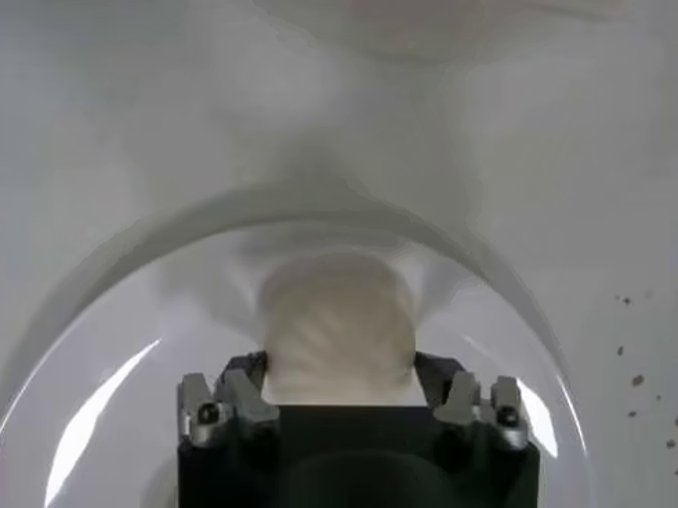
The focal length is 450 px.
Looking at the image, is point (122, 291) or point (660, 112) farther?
point (660, 112)

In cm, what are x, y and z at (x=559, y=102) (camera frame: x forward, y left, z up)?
(27.9, -13.4, 9.2)

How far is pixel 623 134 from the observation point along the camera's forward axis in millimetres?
286

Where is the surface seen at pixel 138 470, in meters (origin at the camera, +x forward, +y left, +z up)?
(0.229, 0.104, -0.112)

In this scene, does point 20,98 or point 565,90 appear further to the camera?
point 565,90

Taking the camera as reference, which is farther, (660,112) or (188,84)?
(660,112)

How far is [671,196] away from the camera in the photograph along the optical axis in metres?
0.29

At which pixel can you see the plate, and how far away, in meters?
(80, 413), 0.216 meters

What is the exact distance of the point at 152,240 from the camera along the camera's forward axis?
0.24 meters

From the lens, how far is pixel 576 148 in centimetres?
28.1

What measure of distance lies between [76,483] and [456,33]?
32.1 cm

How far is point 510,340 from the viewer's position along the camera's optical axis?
0.26m

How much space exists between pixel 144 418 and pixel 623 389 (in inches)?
11.05

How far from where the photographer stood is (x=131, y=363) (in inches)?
8.74

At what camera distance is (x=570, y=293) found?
0.28m

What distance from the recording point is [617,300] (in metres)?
0.28

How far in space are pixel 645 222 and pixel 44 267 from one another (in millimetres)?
350
